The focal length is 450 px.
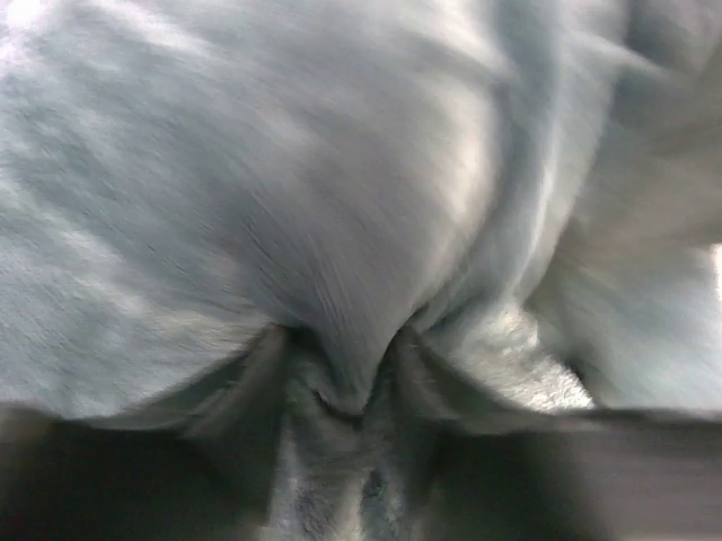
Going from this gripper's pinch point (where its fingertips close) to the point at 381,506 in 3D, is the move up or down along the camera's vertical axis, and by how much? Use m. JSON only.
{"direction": "down", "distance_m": 0.052}

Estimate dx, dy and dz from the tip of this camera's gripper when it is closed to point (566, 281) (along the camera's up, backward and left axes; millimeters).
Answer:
(15, -2, -76)

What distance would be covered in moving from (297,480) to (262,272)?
6.2 centimetres

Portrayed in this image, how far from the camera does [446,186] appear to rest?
132 millimetres

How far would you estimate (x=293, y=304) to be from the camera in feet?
0.44

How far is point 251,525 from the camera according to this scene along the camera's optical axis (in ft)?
0.30

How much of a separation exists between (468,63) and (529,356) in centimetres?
9.6

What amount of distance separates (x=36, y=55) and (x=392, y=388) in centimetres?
15.1

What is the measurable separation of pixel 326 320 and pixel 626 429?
0.338ft

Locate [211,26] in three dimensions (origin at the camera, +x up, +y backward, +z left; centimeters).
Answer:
(7.7, -13.5, 4.5)

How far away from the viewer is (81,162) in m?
0.14

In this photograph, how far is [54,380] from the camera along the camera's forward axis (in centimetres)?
13.5

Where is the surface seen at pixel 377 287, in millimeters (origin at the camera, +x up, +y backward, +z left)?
(-4, -130, -5)

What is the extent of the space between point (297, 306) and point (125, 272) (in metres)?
0.06

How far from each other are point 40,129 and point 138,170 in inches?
1.38

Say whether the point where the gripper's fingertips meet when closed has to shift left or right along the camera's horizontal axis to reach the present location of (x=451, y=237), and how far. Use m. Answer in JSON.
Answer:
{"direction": "right", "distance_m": 0.033}

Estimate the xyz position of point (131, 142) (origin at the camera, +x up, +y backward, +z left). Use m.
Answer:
(0.041, -0.136, 0.070)

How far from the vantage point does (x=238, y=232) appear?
13.4cm

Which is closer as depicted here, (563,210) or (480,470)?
(480,470)

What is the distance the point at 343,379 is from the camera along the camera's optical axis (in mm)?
132

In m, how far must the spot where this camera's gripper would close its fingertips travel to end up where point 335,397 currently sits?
0.03

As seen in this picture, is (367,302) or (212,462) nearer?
(212,462)

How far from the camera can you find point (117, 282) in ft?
0.45

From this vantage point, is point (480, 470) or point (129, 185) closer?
point (480, 470)

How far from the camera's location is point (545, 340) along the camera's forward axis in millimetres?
153
